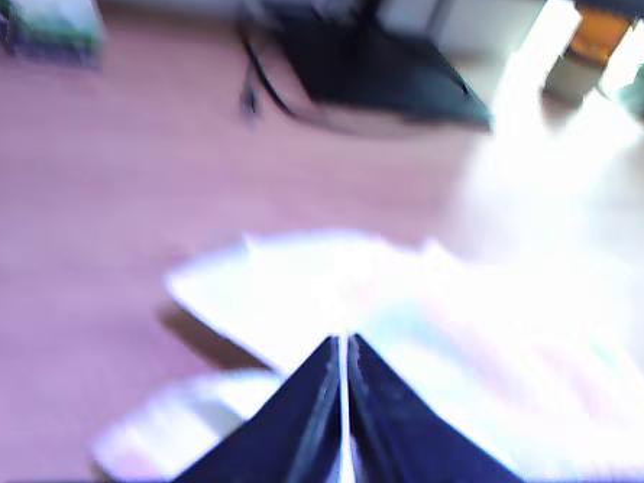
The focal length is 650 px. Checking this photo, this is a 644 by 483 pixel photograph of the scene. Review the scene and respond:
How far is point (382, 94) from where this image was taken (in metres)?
0.528

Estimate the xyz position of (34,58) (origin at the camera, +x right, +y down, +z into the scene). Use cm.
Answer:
(-18.2, -11.6, 41.2)

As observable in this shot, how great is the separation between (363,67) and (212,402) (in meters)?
0.374

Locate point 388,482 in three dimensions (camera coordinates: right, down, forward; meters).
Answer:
(0.009, 0.031, 0.086)

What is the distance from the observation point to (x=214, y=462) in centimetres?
8.6

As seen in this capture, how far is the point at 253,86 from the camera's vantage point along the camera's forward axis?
48.0 cm

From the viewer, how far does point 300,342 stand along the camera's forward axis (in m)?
0.297

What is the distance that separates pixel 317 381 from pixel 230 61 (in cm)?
42.9

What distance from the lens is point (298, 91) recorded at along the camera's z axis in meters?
0.497

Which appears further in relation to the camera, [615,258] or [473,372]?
[615,258]

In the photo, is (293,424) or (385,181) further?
(385,181)

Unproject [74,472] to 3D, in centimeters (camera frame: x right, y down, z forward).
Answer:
(-8.2, 7.6, 22.1)

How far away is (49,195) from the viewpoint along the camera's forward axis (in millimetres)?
320

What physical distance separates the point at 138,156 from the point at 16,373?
0.158 m

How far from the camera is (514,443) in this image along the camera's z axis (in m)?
0.292

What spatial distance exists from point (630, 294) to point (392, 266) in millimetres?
170

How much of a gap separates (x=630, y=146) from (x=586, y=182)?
0.137 metres

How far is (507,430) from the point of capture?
29.8 centimetres

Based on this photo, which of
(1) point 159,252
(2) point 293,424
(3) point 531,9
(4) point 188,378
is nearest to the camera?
(2) point 293,424

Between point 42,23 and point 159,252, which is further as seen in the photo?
point 42,23

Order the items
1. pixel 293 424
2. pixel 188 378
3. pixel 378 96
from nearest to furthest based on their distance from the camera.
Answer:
pixel 293 424, pixel 188 378, pixel 378 96

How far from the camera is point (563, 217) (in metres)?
0.477

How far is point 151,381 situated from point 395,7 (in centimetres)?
52.2
